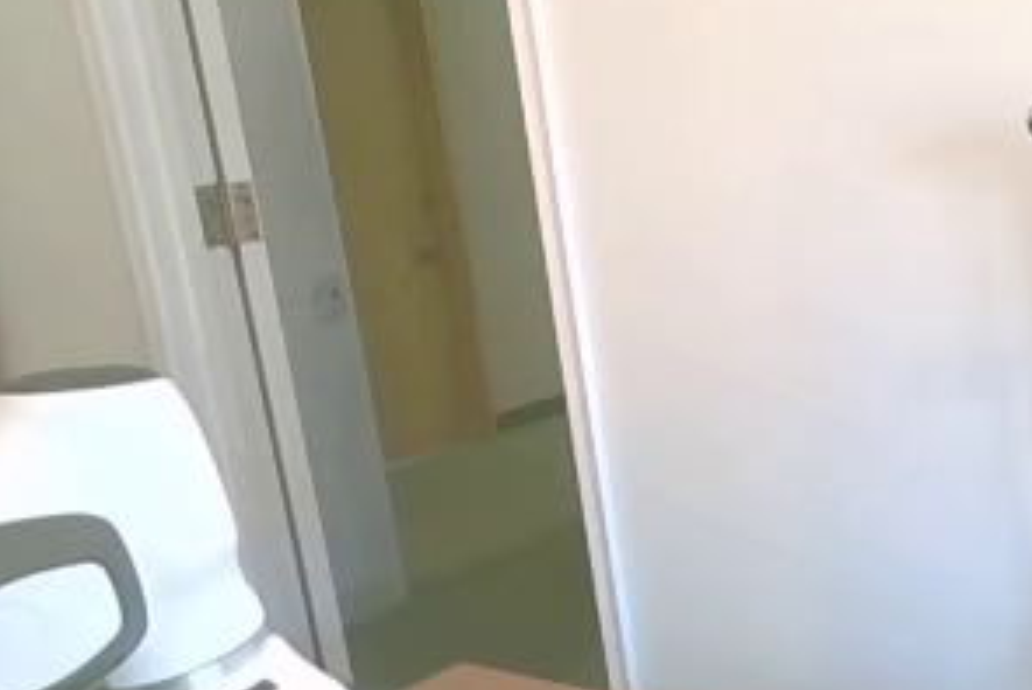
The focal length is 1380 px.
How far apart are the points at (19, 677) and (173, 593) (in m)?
0.079
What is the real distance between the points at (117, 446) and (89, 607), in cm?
6.9
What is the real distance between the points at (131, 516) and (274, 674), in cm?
9.7
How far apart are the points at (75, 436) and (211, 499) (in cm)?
6.5
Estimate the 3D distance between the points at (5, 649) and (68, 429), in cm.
9.3
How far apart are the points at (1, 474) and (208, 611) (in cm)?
10.4
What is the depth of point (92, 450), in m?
0.558
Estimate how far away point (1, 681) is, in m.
0.516
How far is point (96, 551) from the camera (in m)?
0.540
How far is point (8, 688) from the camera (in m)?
0.518
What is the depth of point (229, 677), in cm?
60.6
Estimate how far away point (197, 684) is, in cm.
59.8
